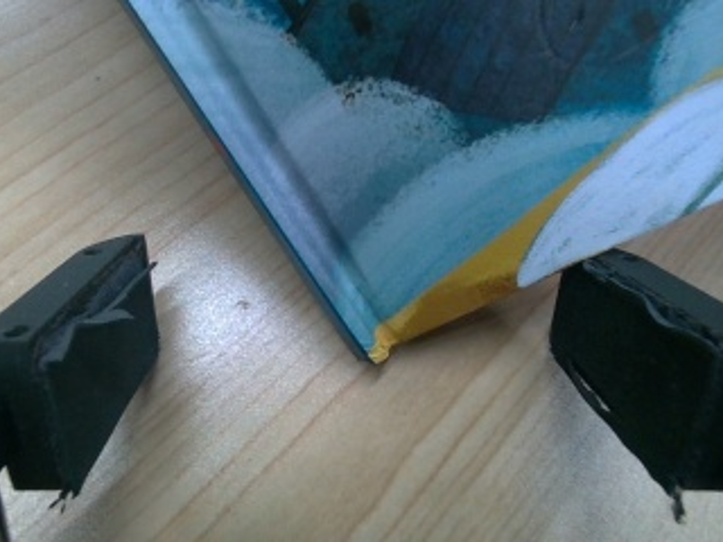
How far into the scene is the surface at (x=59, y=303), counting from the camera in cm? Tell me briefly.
Estimated at 6.5 centimetres.
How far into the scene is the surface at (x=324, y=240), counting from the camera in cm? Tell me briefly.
Estimated at 9.2 centimetres.
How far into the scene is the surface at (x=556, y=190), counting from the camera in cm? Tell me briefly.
Estimated at 8.2 centimetres.
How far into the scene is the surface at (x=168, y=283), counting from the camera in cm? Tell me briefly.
Estimated at 10.4 centimetres.
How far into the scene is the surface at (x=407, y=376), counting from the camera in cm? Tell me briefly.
Estimated at 10.3 centimetres.
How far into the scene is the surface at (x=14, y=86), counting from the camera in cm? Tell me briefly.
Estimated at 11.7 centimetres.
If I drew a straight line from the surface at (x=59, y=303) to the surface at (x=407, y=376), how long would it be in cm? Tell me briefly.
About 6.6 centimetres, straight-line.
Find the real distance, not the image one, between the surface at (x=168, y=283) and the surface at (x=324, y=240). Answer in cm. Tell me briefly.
Approximately 3.8 centimetres.
